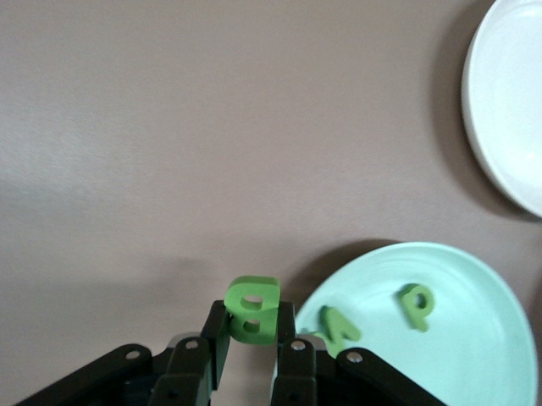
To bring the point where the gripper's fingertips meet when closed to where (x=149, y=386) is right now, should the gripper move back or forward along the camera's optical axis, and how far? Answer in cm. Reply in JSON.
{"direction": "back", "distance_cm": 5.8}

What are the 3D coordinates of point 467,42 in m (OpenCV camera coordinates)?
(0.156, -0.132, 0.262)

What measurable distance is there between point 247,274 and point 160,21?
0.585ft

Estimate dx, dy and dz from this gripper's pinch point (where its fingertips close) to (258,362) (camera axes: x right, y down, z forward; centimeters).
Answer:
(0.0, 4.5, 6.1)

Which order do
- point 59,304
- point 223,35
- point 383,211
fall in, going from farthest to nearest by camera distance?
point 383,211
point 223,35
point 59,304

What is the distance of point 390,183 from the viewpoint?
0.25 metres

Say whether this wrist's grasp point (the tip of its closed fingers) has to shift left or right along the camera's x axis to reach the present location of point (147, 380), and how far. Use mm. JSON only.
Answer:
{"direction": "left", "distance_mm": 31}

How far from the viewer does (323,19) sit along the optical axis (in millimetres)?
237

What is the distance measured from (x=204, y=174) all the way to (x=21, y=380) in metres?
0.17

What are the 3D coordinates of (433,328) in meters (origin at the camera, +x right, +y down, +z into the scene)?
(0.121, 0.093, 0.247)

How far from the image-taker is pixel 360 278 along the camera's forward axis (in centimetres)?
23.1

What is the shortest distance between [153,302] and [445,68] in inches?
10.93

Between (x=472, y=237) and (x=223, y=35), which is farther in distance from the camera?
(x=472, y=237)

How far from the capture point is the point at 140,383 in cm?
10.6

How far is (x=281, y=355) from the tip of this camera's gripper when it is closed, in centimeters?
5.3

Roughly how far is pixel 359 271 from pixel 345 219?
38mm

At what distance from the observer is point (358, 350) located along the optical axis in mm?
112

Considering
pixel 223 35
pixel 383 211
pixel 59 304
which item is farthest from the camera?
pixel 383 211

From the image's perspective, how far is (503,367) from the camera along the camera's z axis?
24.8 cm

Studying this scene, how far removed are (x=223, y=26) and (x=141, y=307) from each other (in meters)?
0.20

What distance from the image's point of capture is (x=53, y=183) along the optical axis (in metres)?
0.20

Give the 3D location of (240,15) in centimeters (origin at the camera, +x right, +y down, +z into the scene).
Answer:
(-2.3, -13.2, 22.5)

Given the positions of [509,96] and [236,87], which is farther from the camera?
[509,96]

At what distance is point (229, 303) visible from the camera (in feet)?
0.49

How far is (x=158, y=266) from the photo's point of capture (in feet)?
0.70

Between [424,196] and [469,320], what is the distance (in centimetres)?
10.2

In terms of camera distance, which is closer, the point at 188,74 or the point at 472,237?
the point at 188,74
